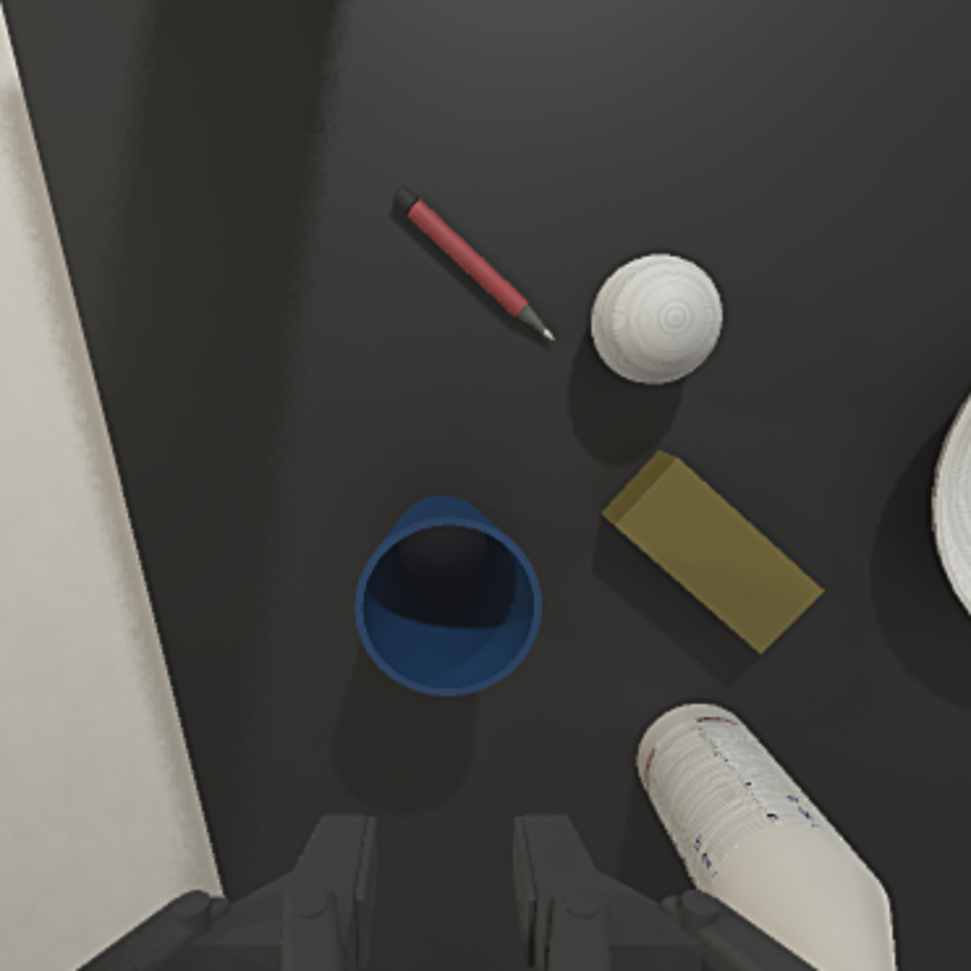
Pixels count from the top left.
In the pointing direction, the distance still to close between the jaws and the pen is 25.8 cm.
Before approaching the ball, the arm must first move 8.9 cm right and 9.2 cm up.
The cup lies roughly 25.0 cm from the fingertips.
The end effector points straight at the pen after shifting 1.1 cm right and 12.3 cm up.
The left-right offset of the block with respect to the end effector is 13.0 cm right.
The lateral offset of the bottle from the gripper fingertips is 12.8 cm right.
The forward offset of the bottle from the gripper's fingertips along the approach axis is 15.0 cm.
